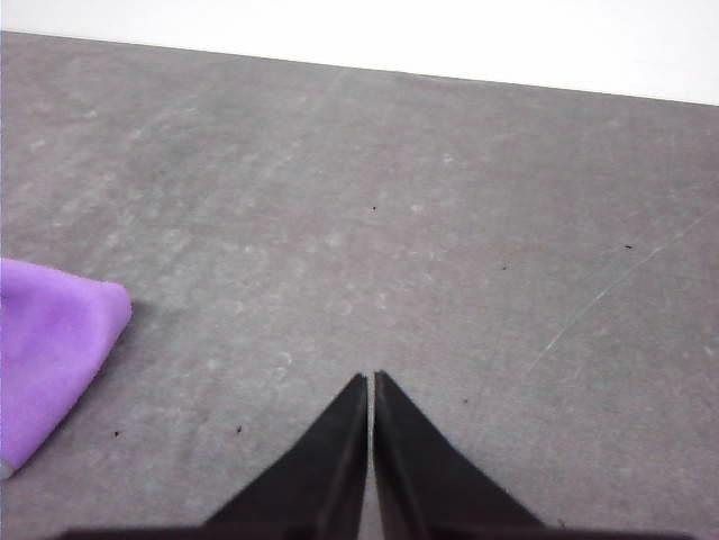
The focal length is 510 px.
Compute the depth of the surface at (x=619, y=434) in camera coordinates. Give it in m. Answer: 0.320 m
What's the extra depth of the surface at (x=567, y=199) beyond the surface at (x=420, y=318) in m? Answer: 0.104 m
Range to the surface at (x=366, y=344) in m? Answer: 0.368 m
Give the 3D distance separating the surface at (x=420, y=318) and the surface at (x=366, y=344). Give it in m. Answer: 0.048 m
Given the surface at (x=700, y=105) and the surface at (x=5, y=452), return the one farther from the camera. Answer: The surface at (x=700, y=105)
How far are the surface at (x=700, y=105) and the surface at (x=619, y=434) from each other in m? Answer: 0.493 m
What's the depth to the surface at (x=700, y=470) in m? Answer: 0.303 m
